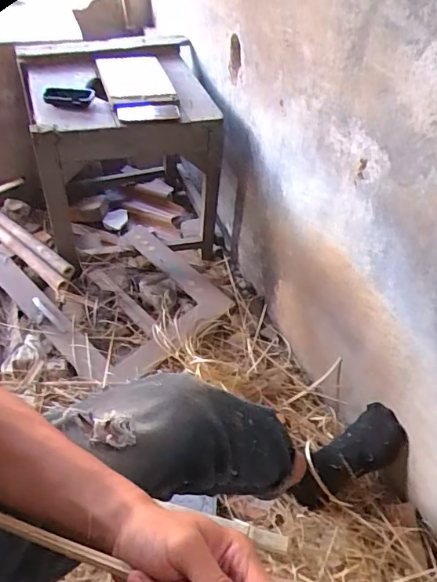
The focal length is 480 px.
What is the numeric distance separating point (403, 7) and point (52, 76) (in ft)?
3.29

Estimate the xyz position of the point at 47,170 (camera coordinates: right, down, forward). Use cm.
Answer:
(-40.5, -28.5, 114.4)

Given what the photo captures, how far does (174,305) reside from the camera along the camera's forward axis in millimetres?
1278

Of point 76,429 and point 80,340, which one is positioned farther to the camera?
point 80,340

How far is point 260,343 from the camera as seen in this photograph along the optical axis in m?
1.14

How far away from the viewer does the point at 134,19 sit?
1.67m

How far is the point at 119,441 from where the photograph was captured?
45.5 centimetres

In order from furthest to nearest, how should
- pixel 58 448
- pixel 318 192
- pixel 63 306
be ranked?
pixel 63 306 → pixel 318 192 → pixel 58 448

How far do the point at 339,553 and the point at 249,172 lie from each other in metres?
0.81

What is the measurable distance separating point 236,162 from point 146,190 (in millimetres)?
506

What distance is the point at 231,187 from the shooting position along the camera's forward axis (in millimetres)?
1265

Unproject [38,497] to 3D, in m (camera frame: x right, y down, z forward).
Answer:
(-0.145, 0.167, 0.389)

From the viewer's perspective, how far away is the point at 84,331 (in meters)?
1.16

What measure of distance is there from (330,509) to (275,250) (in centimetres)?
57.8

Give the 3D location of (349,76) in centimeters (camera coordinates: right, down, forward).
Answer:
(19.5, -31.9, 72.0)

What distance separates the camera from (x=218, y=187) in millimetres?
1309

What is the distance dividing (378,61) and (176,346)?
0.66m

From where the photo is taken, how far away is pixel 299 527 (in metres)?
0.81

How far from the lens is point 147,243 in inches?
52.42

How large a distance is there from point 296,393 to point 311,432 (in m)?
0.09

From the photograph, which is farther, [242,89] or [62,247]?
[62,247]

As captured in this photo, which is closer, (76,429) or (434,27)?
(76,429)

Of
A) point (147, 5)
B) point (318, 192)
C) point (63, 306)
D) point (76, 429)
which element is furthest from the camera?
point (147, 5)
